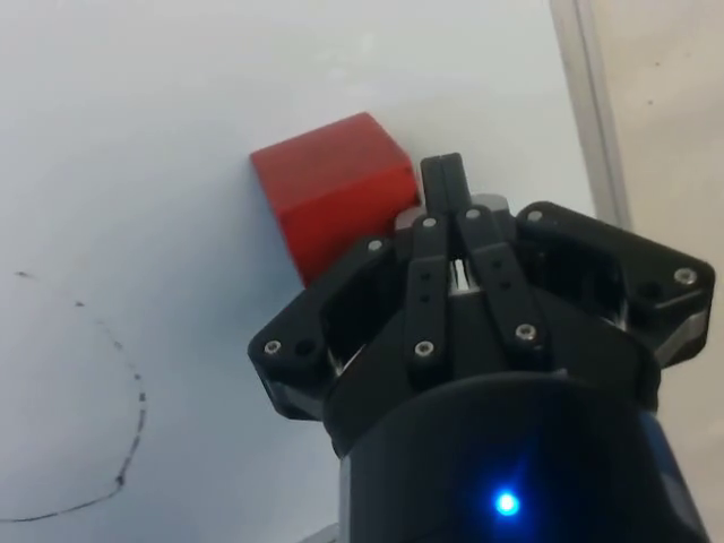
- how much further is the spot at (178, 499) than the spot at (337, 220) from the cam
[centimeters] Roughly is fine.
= 13
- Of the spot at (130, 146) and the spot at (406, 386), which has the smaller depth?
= spot at (406, 386)
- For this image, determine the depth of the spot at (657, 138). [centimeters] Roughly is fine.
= 33
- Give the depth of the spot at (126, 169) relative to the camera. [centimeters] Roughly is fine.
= 25
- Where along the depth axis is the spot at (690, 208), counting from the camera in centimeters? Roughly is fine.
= 36
